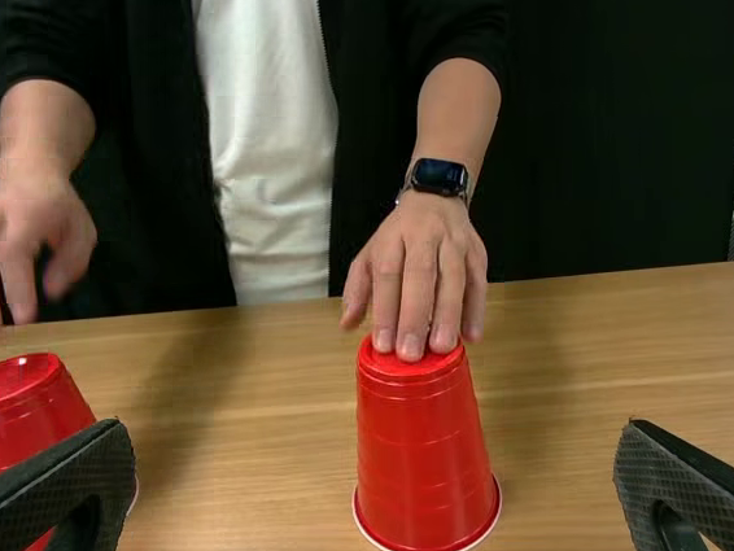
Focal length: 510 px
What distance separates the watch at (440, 178) from the surface at (241, 469)?
1) 15.2 cm
2) 26.4 cm
3) 8.7 cm
Answer: 2
closer one? the surface at (14, 512) / the watch at (440, 178)
1) the surface at (14, 512)
2) the watch at (440, 178)
Answer: 1
Tell me the distance from the camera to the surface at (184, 121).
1) 59.8 cm
2) 6.9 cm
3) 14.1 cm
4) 29.0 cm
Answer: 1
How far from the camera would you say the surface at (359, 230) is?
1) 45.9 cm
2) 64.7 cm
3) 91.2 cm
Answer: 2
